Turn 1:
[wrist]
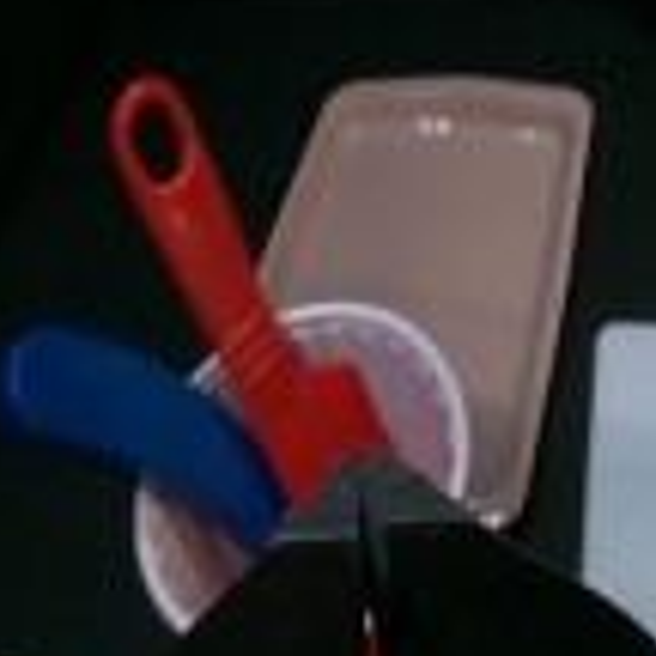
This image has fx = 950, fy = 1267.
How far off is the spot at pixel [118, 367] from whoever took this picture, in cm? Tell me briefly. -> About 26.4 centimeters.
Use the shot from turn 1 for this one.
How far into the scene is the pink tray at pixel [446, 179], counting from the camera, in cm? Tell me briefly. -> Around 46.5 centimeters.
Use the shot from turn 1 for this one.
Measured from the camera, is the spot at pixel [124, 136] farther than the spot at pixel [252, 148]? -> No
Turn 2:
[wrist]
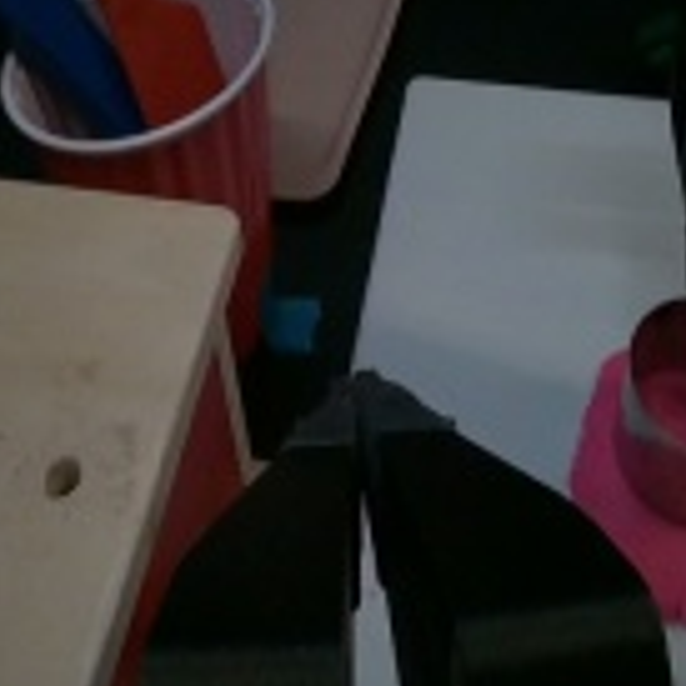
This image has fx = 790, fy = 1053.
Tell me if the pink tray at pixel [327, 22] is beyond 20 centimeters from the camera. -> Yes
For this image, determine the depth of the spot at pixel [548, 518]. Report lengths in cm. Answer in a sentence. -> It's about 8.9 centimeters away.
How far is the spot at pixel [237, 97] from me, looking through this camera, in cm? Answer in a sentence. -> It's 25.3 centimeters away.
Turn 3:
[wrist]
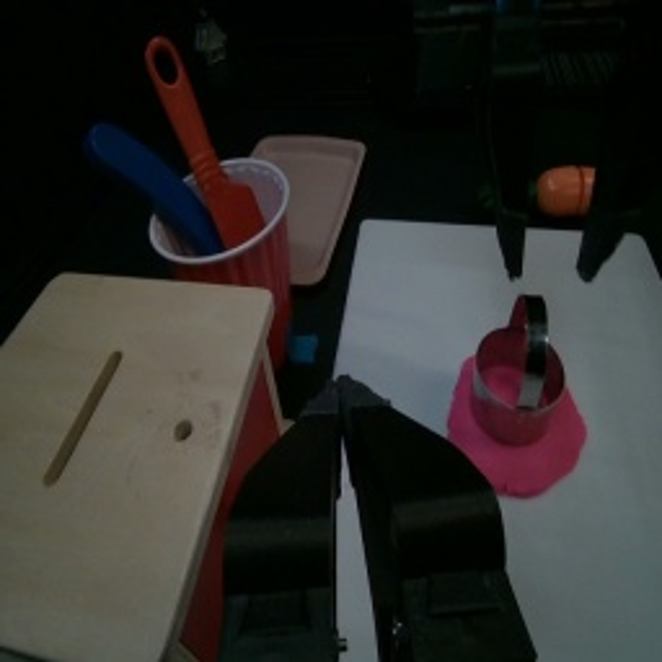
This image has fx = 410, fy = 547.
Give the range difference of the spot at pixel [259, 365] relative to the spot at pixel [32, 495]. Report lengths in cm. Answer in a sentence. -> It's 5.8 centimeters deeper.
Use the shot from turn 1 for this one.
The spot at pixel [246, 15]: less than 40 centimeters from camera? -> No
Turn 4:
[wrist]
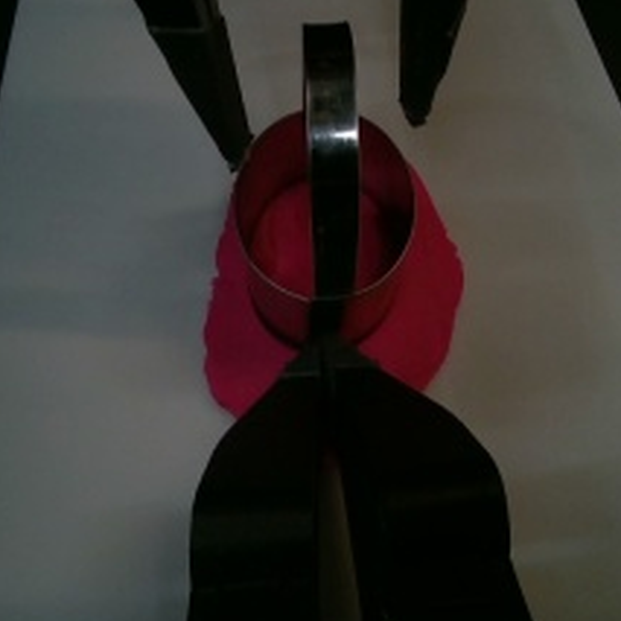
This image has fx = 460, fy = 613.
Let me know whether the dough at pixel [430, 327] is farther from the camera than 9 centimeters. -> Yes
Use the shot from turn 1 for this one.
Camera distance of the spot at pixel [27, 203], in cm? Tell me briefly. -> Somewhere near 54.4 centimeters.
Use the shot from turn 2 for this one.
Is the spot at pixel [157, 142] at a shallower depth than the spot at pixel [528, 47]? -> Yes
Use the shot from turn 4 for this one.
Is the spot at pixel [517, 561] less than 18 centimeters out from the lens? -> Yes
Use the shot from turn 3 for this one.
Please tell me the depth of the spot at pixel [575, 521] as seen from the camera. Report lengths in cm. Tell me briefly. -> Close to 23.7 centimeters.
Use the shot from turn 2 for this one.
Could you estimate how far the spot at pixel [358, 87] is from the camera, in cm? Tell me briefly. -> 40.4 centimeters or so.
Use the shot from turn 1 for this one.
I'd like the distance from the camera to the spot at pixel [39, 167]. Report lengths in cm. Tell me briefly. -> About 56.0 centimeters from the camera.
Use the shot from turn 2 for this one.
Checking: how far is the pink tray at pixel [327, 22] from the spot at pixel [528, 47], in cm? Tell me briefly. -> Roughly 11.5 centimeters.
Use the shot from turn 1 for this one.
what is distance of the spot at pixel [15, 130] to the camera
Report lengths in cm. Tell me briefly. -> Estimated at 55.6 centimeters.
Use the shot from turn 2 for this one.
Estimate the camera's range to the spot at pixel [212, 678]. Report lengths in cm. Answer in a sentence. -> It's roughly 7.3 centimeters from the lens.
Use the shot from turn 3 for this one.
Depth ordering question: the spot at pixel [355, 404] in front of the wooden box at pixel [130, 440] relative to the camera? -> Yes
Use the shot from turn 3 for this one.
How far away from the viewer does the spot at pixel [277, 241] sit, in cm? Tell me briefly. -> 26.7 centimeters from the camera.
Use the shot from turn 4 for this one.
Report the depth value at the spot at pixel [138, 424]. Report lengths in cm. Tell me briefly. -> 13.8 centimeters, roughly.
